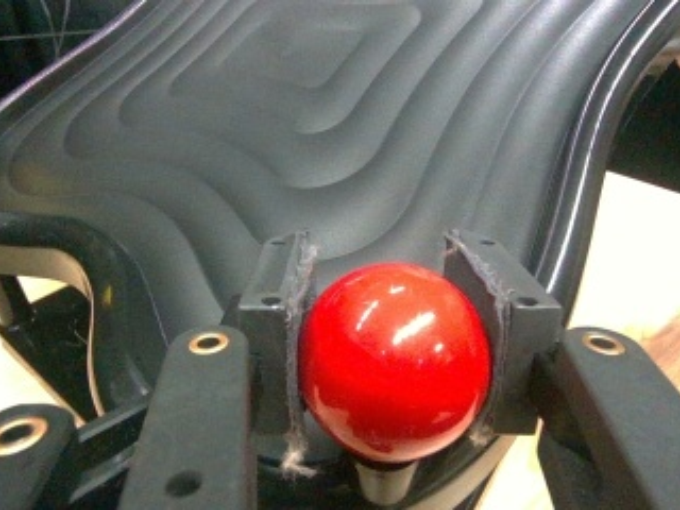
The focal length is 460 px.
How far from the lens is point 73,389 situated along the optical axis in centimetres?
23.1

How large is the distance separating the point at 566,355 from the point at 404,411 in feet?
0.086

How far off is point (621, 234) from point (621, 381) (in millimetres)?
378

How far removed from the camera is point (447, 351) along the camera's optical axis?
7.7 centimetres

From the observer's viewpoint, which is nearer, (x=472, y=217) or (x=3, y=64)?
(x=472, y=217)

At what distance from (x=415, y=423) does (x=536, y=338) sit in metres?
0.025

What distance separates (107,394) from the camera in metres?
0.108

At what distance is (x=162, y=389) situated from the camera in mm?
63

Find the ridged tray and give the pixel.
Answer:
[311, 137]

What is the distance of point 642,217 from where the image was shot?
0.408 m

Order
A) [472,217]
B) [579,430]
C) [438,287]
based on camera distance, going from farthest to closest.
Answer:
[472,217] → [438,287] → [579,430]

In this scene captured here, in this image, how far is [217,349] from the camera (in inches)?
2.84

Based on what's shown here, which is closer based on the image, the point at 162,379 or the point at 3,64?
the point at 162,379

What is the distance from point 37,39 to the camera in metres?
1.595

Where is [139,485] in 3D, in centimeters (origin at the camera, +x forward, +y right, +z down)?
(4.8, -2.1, 2.4)

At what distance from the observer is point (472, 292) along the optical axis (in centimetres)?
9.4

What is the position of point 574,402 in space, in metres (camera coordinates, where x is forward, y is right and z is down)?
(0.065, 0.033, 0.021)

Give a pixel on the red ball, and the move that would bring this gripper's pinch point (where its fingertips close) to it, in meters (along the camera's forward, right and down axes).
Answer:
[394, 360], offset (-0.038, 0.000, 0.009)

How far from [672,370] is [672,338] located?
0.099 feet
